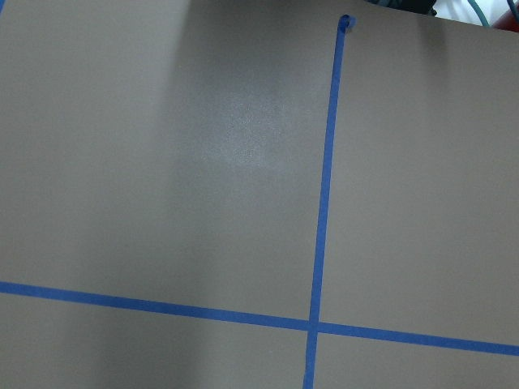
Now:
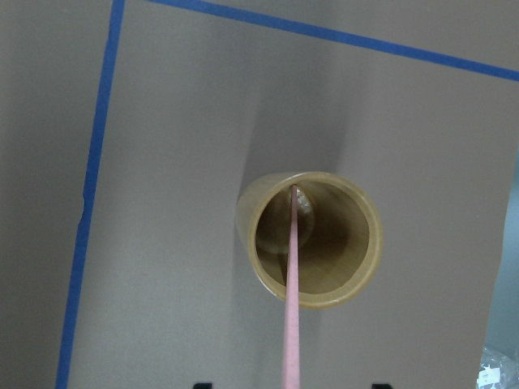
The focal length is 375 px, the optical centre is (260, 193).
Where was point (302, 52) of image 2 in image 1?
[470, 367]
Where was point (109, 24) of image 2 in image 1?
[306, 360]
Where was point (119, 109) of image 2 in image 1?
out of view
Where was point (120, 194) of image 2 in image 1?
out of view
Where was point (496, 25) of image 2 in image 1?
out of view
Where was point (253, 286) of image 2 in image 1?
out of view
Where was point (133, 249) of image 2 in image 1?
out of view
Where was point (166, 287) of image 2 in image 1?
out of view
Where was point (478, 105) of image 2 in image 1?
out of view
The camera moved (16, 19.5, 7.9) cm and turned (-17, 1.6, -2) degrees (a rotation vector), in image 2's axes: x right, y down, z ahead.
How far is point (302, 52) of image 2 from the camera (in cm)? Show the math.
In image 1: (470, 367)
Lens distortion: small
With the camera's turn undone = (470, 367) rotated by (17, -1.6, 2) degrees = (435, 250)
Shift in y = 250 - 52 = 198 px
Pixels from centre = 250 - 193 = 57 px
Depth = (focal length * move down - pixels from centre * move ahead) / shift = (375 * 19.5 - 57 * 7.9) / 198 = (7312.5 - 450.3) / 198 = 6862.2 / 198 = 34.7 cm
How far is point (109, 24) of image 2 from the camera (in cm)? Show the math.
In image 1: (306, 360)
Lens distortion: small
With the camera's turn undone = (306, 360) rotated by (17, -1.6, 2) degrees = (289, 240)
Shift in y = 240 - 24 = 216 px
Pixels from centre = 240 - 193 = 47 px
Depth = (focal length * move down - pixels from centre * move ahead) / shift = (375 * 19.5 - 47 * 7.9) / 216 = (7312.5 - 371.3) / 216 = 6941.2 / 216 = 32.1 cm
